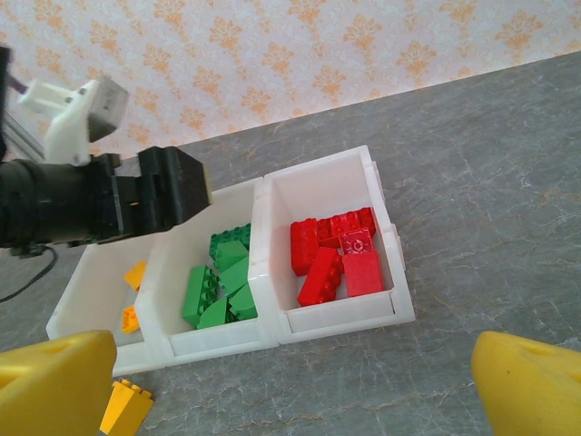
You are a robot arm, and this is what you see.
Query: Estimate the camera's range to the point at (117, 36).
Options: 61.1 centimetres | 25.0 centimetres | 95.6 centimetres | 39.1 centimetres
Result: 61.1 centimetres
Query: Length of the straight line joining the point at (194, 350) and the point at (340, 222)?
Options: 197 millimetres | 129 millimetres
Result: 197 millimetres
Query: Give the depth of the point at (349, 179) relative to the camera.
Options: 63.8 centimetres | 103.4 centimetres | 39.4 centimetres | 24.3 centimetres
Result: 39.4 centimetres
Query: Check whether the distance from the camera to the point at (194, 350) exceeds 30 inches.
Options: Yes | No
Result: No
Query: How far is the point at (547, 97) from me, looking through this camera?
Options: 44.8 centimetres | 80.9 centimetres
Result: 44.8 centimetres
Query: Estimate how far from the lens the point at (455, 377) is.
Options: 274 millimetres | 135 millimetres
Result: 274 millimetres
